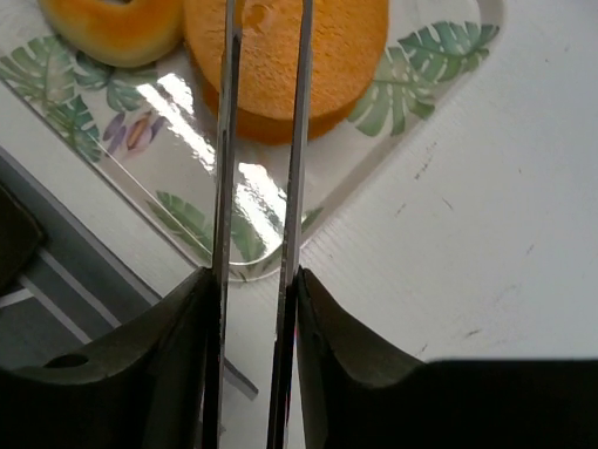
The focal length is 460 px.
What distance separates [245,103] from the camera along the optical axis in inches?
9.28

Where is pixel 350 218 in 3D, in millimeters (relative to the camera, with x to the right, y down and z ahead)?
(36, -4, 333)

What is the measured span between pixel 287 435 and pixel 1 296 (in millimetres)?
208

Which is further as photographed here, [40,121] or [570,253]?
[570,253]

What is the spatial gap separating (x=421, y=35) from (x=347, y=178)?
125 mm

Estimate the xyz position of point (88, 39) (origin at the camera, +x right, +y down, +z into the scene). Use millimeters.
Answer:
(-127, -112, 269)

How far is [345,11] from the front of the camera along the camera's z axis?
0.790 ft

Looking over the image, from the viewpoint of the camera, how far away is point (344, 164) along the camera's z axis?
1.085 ft

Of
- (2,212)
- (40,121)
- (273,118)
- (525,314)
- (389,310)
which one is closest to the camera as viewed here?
(273,118)

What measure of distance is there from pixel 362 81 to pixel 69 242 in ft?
0.665

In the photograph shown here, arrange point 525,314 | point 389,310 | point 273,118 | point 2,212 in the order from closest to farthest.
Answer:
1. point 273,118
2. point 2,212
3. point 389,310
4. point 525,314

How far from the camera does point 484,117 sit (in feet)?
1.179

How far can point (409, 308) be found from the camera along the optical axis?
0.339 meters

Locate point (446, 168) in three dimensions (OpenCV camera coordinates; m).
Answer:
(0.110, -0.042, 0.351)

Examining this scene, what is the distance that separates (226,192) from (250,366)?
0.119 metres

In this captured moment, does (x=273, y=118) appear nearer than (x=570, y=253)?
Yes

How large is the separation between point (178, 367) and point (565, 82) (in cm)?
39.6

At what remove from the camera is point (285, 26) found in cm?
23.6

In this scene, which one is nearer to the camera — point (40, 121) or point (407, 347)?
point (40, 121)

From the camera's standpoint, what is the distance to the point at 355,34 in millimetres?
242

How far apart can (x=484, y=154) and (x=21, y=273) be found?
13.33 inches

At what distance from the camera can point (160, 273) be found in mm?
303

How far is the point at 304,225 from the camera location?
1.053 ft
